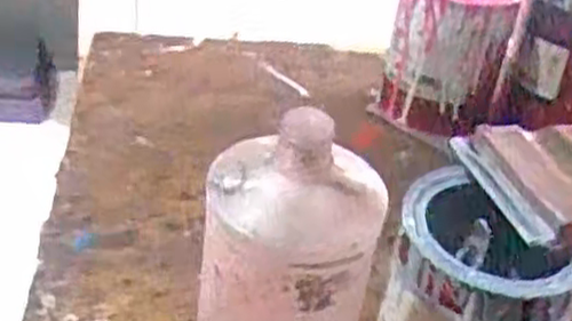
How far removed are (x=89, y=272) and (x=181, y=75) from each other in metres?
0.309

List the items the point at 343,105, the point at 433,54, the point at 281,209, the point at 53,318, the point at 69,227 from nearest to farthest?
the point at 281,209, the point at 53,318, the point at 69,227, the point at 433,54, the point at 343,105

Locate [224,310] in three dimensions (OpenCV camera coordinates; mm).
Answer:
(-28, 69, 405)

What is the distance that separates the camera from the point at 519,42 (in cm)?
81.9

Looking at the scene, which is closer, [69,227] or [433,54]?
[69,227]

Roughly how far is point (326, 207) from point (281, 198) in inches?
0.78

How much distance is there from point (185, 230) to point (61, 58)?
1.491m

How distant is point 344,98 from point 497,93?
0.496 feet

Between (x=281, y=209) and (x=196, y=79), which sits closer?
(x=281, y=209)

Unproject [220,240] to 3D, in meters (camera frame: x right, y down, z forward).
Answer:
(-0.029, 0.035, 0.388)

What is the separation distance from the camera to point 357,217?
382 millimetres

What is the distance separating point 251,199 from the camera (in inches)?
15.11

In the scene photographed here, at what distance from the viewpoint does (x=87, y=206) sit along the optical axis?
688 mm

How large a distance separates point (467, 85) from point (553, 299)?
388 mm

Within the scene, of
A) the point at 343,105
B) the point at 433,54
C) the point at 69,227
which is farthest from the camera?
the point at 343,105

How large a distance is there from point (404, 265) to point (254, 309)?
4.94 inches

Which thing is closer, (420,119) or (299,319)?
(299,319)

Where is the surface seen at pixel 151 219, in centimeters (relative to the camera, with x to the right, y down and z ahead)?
(-10.6, 4.7, 68.9)

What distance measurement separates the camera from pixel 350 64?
0.901 meters

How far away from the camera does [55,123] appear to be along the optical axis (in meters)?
1.875

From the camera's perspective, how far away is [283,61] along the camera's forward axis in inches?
36.42

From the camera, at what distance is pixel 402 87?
0.809 meters

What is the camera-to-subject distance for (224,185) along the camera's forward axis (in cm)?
39.1
